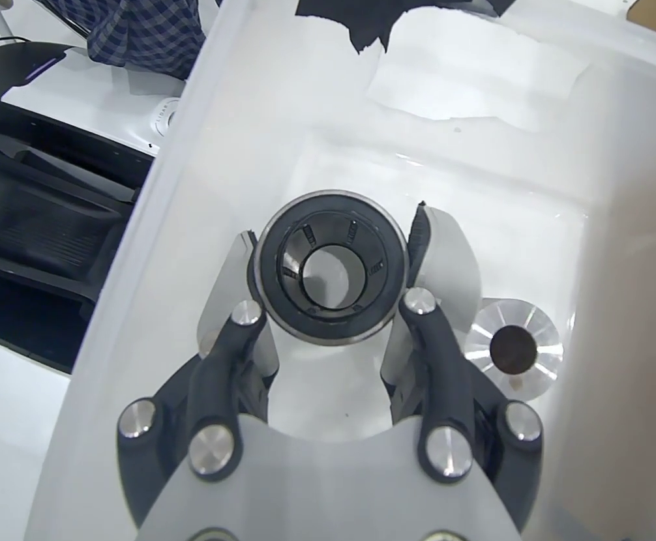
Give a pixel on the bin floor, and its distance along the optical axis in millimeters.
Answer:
[490, 190], 167 millimeters

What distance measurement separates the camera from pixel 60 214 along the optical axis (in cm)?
47.2

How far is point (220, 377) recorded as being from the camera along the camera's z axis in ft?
0.24

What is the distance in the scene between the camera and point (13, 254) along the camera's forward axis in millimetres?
459

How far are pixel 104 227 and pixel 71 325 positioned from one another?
0.517 ft

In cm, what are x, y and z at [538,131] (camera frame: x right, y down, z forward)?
(9.0, -5.9, 12.1)

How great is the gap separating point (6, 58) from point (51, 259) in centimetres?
32.3

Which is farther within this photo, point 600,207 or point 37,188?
point 37,188

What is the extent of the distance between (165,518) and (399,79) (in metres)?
0.14

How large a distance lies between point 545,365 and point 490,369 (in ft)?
0.07

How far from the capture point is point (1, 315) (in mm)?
454

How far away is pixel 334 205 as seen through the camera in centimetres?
10.9

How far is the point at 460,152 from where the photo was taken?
0.15 meters

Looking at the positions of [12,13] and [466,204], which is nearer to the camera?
[466,204]

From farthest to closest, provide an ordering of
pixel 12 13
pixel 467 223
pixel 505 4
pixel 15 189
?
pixel 12 13 → pixel 15 189 → pixel 467 223 → pixel 505 4

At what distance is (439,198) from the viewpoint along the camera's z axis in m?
0.17

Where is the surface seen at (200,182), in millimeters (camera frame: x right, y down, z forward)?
(-42, -29, 101)

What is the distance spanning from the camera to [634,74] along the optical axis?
81mm
